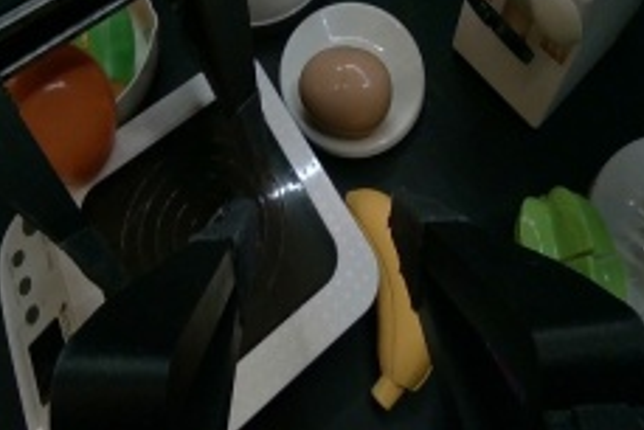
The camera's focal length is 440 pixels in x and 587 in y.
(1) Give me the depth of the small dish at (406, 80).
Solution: approx. 10.8 in
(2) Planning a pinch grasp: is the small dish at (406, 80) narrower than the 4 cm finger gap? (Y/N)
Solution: N
